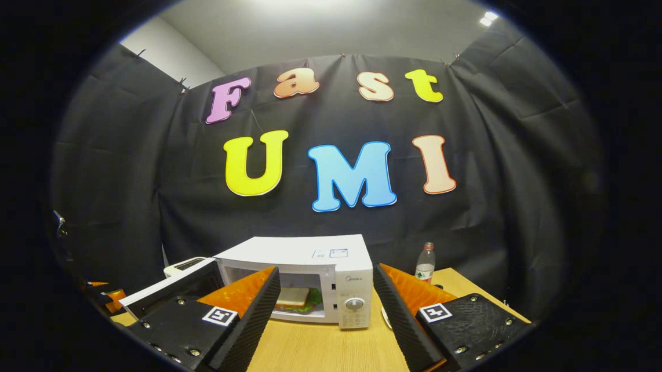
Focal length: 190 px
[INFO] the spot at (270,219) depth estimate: 724 mm
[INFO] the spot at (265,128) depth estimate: 785 mm
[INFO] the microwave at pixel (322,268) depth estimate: 365 mm
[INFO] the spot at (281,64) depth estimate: 854 mm
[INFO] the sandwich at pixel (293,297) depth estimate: 434 mm
